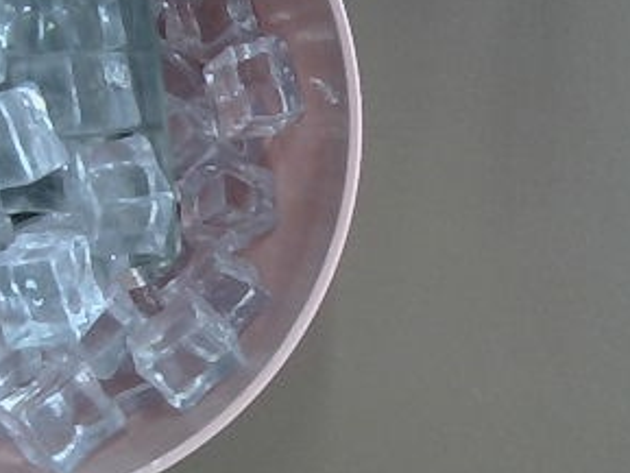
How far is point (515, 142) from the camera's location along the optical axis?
1.177ft

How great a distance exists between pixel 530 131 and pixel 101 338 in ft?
0.564

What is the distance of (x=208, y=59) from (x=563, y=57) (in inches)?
5.22

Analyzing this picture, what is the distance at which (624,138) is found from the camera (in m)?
0.362

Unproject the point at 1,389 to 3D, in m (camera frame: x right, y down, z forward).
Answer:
(-0.084, 0.041, 0.270)

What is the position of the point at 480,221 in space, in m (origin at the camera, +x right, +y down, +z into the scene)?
(0.059, -0.005, 0.358)

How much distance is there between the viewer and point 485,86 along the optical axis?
1.172ft

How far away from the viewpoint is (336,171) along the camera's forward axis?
0.267m

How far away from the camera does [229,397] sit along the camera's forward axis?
0.852 feet

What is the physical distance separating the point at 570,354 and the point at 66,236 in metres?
0.190

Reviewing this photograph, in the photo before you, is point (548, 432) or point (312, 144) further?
point (548, 432)

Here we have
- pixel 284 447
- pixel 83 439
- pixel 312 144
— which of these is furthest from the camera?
pixel 284 447

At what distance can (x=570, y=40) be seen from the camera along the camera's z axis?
360 mm

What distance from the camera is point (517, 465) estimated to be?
1.181 ft

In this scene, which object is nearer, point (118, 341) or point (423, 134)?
point (118, 341)

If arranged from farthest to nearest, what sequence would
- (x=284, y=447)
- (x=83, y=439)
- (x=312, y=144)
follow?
1. (x=284, y=447)
2. (x=312, y=144)
3. (x=83, y=439)

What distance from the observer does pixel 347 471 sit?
13.96 inches

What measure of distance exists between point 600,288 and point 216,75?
0.160m

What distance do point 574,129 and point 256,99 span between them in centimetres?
12.5

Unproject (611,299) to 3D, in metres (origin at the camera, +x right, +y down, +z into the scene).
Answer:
(0.108, 0.023, 0.362)

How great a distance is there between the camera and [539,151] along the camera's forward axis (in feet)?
1.179

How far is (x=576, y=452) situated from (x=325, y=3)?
195 mm

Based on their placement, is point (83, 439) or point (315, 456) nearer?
point (83, 439)
